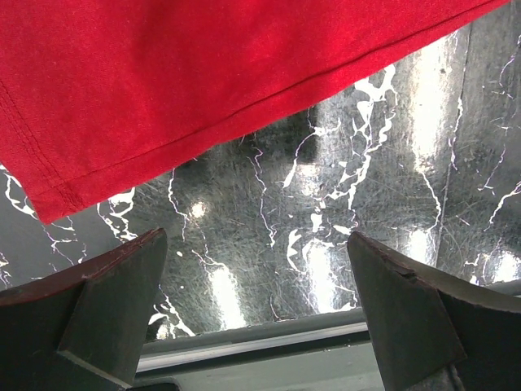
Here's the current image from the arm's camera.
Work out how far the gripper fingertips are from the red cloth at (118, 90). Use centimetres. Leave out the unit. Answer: 10.1
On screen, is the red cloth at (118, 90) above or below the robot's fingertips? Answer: above
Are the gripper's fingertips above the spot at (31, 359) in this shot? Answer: yes
